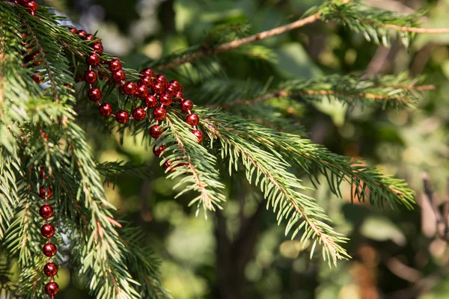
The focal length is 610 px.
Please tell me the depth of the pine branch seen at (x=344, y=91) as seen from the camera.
I'd say 0.425 m.
